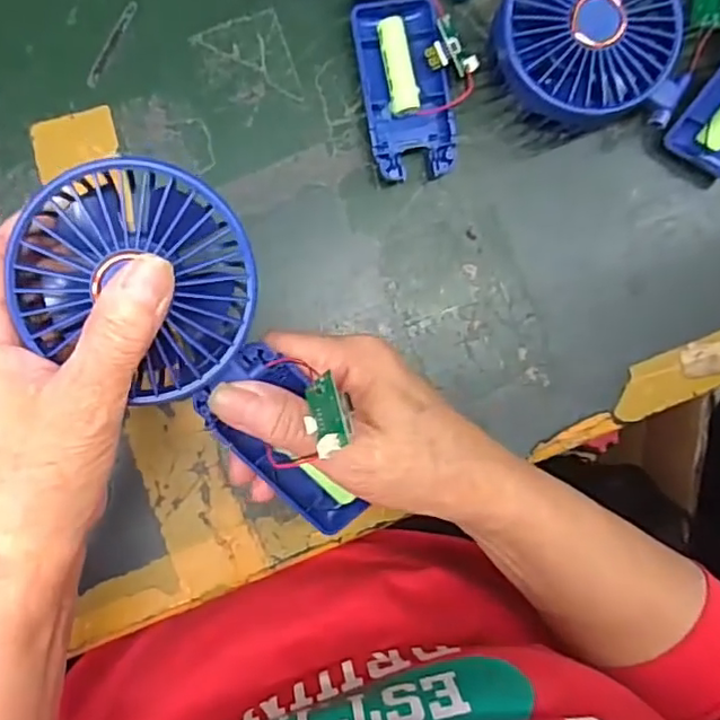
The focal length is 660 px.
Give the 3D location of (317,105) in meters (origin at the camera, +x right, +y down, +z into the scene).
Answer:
(-0.025, -0.139, 0.365)

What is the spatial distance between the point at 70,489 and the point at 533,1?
1.028 feet

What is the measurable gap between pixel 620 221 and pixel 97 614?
0.358 m

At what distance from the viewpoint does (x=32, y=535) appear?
211mm

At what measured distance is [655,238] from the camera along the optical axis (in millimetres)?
391

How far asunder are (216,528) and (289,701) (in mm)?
93

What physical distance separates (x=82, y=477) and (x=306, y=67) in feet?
0.846

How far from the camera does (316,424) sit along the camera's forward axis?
25.2 cm

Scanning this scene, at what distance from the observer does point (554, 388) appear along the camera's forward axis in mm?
380

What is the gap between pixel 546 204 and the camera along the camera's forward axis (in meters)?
0.382

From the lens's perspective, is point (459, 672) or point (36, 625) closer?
point (36, 625)

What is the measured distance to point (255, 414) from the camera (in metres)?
0.256

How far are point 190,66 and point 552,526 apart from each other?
29.5 cm

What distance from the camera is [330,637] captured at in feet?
1.138

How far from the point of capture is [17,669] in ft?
0.752

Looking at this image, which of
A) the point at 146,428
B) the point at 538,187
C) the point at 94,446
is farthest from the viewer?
the point at 538,187

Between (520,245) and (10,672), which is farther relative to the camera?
(520,245)

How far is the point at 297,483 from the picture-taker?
29.2cm

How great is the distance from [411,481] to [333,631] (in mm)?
136

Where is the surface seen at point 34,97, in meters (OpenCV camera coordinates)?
(-0.176, -0.141, 0.337)

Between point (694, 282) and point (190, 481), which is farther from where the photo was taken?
point (694, 282)

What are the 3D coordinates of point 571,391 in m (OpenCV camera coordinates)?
(0.114, 0.018, 0.382)

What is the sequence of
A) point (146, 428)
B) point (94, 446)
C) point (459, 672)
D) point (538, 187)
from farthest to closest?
1. point (538, 187)
2. point (146, 428)
3. point (459, 672)
4. point (94, 446)
